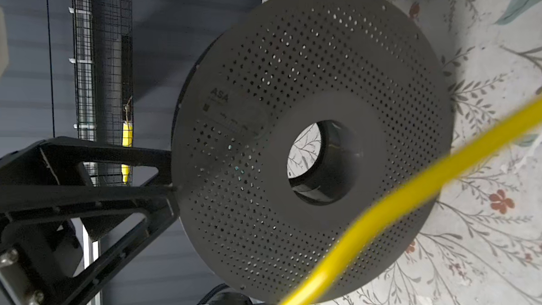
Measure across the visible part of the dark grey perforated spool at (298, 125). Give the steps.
Real span ≈ 18.1 cm
Edges: (184, 227), (413, 24)
Apparent span = √((413 − 184)² + (227 − 24)²) = 306 px
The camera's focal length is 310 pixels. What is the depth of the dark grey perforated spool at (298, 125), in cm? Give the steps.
Depth = focal length × real span ÷ apparent span = 310 × 18.1 ÷ 306 = 18.3 cm
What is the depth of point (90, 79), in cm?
63.7
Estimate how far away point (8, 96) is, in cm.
61.8
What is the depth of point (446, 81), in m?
0.23
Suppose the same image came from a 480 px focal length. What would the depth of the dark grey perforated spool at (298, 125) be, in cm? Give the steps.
Depth = focal length × real span ÷ apparent span = 480 × 18.1 ÷ 306 = 28.4 cm
